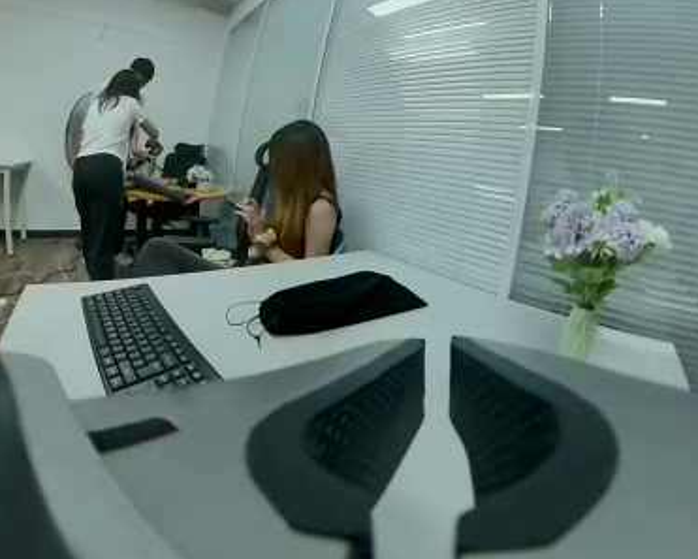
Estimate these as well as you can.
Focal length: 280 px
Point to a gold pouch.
no gold pouch in view

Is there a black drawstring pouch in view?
yep

